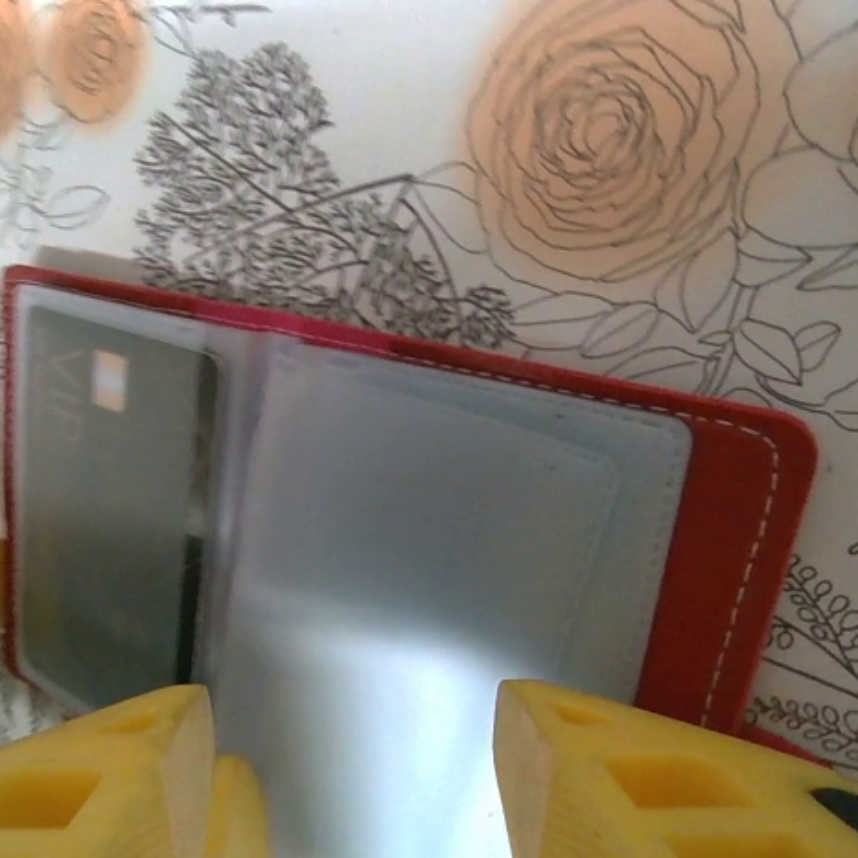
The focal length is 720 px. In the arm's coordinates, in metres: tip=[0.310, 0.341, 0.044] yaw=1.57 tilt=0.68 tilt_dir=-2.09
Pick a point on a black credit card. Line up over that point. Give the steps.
Black credit card: at (116, 431)
Going straight down, the gripper lands at: (430, 660)
Offset right in the image ~ -0.067 m
Offset up in the image ~ 0.032 m
Image right, in the arm's axes = (cos(yaw), sin(yaw)) = (cos(1.57), sin(1.57)) = (0.001, 1.000)
Image up, in the arm's axes = (-sin(yaw), cos(yaw)) = (-1.000, 0.001)
Move = offset right * image right + offset up * image up = -0.067 * (0.001, 1.000) + 0.032 * (-1.000, 0.001) = (-0.032, -0.067) m
Goal = tip + move = (0.310, 0.341) + (-0.032, -0.067) = (0.278, 0.274) m
Length of the move = sqrt((-0.032)**2 + (-0.067)**2) = 0.074 m
Lined up before moving (within 0.02 m)? 0.074 >= 0.02, so no
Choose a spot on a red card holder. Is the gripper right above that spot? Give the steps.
Red card holder: at (748, 470)
Going straight down, the gripper lands at: (430, 660)
Offset right in the image ~ 0.041 m
Offset up in the image ~ 0.031 m
Image right, in the arm's axes = (cos(yaw), sin(yaw)) = (cos(1.57), sin(1.57)) = (0.001, 1.000)
Image up, in the arm's axes = (-sin(yaw), cos(yaw)) = (-1.000, 0.001)
Move = offset right * image right + offset up * image up = 0.041 * (0.001, 1.000) + 0.031 * (-1.000, 0.001) = (-0.031, 0.041) m
Goal = tip + move = (0.310, 0.341) + (-0.031, 0.041) = (0.279, 0.382) m
Length of the move = sqrt((-0.031)**2 + 0.041**2) = 0.051 m
Lined up (within 0.02 m)? 0.051 >= 0.02, so no
